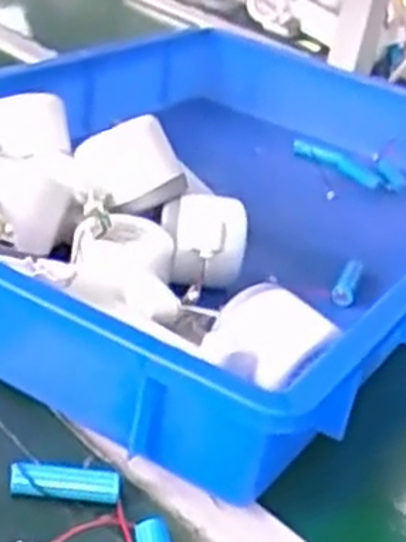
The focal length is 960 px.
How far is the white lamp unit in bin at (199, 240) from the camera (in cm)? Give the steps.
Edges: (205, 194), (205, 287)
True size ≈ 5.8 cm
Size in pixels = 287 - 194 = 93 px
Depth = focal length × true size / size in pixels = 960 × 5.8 / 93 = 59.9 cm
